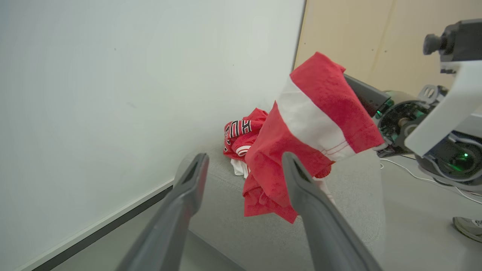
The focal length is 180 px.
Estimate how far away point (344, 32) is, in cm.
126.0
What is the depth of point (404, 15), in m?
1.06
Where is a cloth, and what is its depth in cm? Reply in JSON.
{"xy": [241, 130], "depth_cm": 45.9}
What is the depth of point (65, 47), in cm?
41.0
